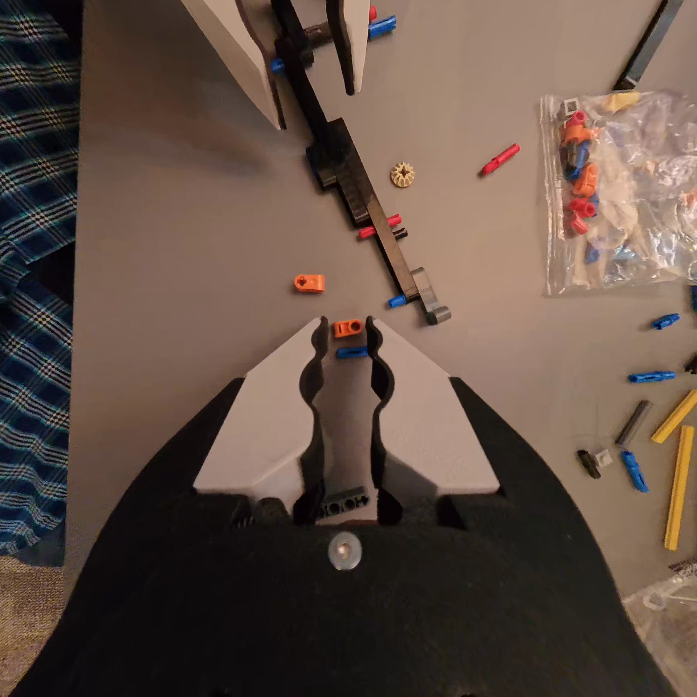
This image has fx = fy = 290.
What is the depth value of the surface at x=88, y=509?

14.8cm

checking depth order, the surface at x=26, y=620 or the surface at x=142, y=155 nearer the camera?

the surface at x=142, y=155

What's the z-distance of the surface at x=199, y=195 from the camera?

15.3cm

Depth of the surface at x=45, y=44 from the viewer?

16.5cm

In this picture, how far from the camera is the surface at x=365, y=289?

16.0cm

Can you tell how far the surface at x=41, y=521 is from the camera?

18.2cm

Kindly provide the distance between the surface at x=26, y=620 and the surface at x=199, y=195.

132.4cm

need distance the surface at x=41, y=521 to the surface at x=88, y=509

7.2cm

